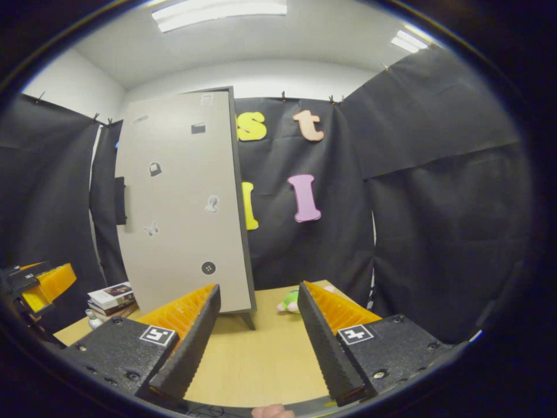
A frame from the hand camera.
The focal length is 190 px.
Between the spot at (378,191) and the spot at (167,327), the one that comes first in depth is the spot at (167,327).
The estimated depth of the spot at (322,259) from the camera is 1.09 m.
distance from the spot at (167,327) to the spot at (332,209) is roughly 1.12 m
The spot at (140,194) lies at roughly 0.45 m from the camera.
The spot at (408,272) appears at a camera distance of 0.84 m.
